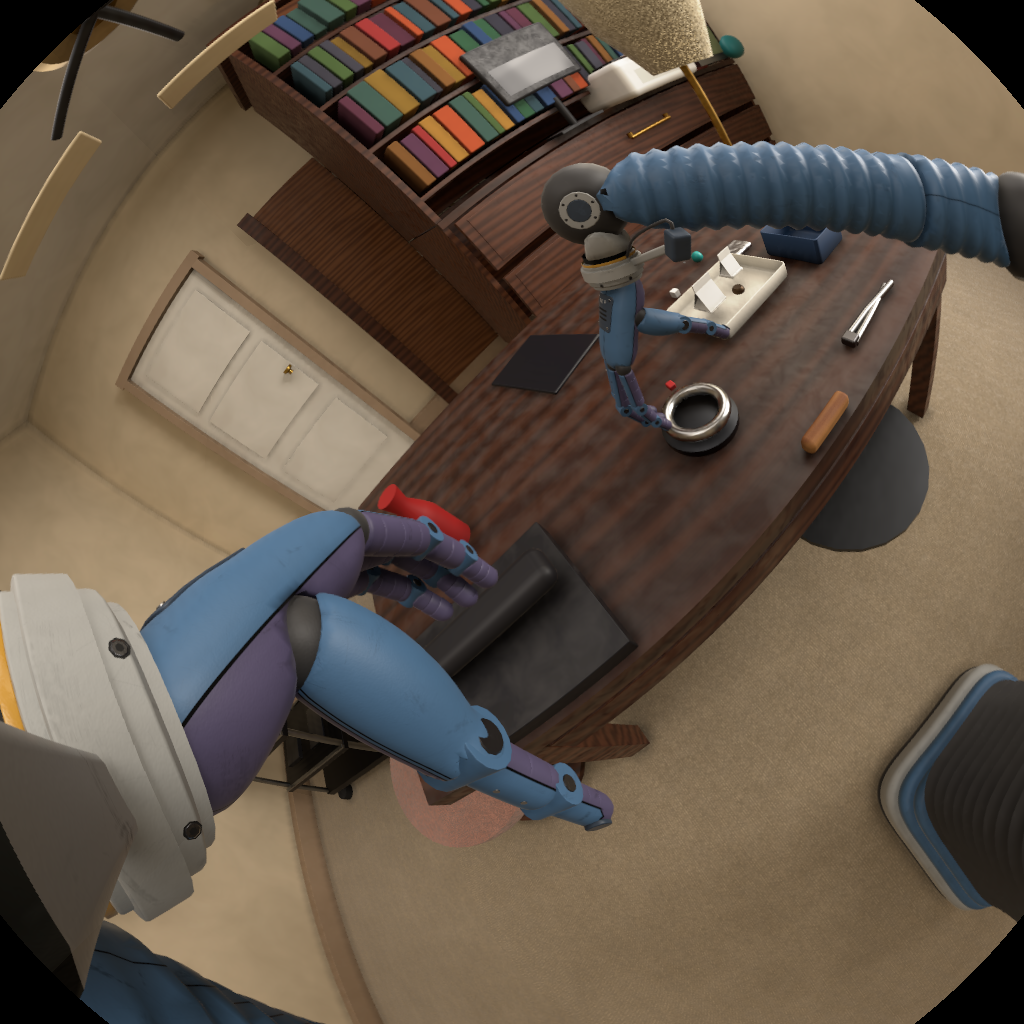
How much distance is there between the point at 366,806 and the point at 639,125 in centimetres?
370.2

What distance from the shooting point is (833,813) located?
20.39 inches

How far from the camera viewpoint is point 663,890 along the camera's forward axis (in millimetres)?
653

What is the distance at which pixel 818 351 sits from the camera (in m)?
0.404

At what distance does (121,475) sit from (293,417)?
1607 mm

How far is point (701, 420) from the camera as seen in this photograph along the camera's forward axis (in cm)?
46.9

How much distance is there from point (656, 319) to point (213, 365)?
2.656 metres

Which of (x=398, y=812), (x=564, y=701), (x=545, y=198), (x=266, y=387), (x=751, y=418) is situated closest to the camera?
(x=545, y=198)

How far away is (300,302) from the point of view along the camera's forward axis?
2.023m

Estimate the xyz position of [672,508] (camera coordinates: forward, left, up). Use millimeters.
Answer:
(460, -199, 4)

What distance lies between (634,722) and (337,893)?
1.857 metres

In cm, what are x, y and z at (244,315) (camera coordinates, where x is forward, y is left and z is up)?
(182.0, 165.4, 121.5)

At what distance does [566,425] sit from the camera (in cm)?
66.5

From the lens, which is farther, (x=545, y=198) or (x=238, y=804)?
(x=238, y=804)

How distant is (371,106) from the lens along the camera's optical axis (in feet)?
2.947

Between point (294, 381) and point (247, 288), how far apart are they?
733 mm

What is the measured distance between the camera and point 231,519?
101.04 inches

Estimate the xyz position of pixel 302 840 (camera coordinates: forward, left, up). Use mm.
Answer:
(1366, 1125, -1764)

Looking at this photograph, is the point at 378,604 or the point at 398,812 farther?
the point at 398,812

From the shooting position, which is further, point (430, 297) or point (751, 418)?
point (430, 297)

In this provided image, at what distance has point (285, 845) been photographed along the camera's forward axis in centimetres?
130.7

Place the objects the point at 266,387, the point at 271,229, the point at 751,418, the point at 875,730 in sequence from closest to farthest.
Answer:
the point at 751,418
the point at 875,730
the point at 271,229
the point at 266,387

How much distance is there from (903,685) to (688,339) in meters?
0.995
